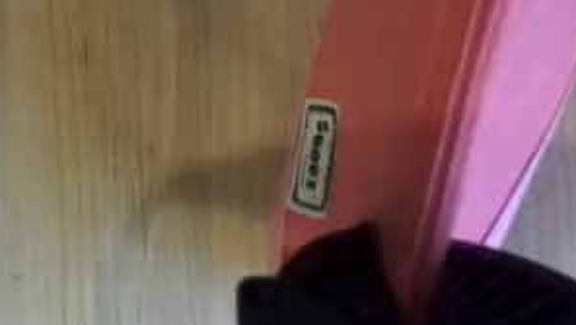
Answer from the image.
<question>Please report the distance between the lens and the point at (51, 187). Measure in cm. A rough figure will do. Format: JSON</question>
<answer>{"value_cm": 30}</answer>
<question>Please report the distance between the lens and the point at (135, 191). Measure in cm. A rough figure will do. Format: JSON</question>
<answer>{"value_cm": 29}</answer>
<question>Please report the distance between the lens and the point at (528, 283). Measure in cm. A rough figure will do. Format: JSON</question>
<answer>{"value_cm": 15}</answer>
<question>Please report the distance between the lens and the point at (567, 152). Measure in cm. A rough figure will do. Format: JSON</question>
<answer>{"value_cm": 27}</answer>
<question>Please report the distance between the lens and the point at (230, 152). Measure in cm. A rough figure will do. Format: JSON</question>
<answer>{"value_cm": 29}</answer>
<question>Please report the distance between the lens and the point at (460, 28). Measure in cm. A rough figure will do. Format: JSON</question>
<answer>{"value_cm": 15}</answer>
